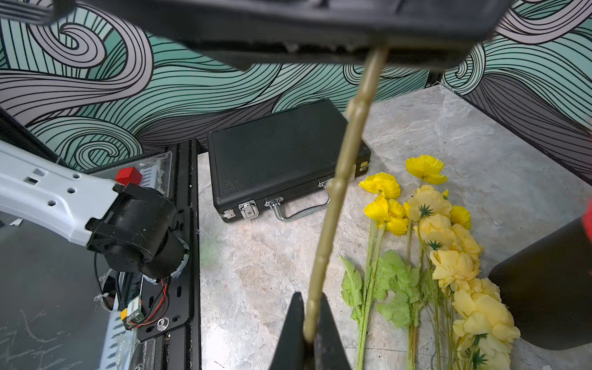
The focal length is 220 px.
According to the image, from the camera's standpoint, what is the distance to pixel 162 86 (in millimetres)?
482

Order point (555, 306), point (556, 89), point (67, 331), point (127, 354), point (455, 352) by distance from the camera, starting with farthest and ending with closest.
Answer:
point (556, 89) > point (67, 331) > point (127, 354) > point (455, 352) > point (555, 306)

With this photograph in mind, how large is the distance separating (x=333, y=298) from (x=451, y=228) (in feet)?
0.66

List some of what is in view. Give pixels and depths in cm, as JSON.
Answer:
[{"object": "black case", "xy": [283, 153], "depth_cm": 43.2}]

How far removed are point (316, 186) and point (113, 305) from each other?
36.5 centimetres

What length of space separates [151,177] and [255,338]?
15.66 inches

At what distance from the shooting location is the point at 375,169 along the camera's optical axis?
1.560ft

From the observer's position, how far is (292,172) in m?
0.40

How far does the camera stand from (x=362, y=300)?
31.7 centimetres

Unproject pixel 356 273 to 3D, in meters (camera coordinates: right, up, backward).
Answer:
(0.088, -0.119, -0.325)

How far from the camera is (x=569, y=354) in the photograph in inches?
10.52

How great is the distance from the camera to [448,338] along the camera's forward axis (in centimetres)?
28.7

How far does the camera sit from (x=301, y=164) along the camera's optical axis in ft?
1.35

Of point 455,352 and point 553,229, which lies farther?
point 553,229

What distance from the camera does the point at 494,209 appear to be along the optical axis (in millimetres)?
393

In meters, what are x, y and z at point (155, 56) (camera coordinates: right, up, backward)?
(-0.274, 0.235, -0.442)

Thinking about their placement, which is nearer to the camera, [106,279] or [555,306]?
[555,306]

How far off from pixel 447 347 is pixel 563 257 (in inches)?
6.39
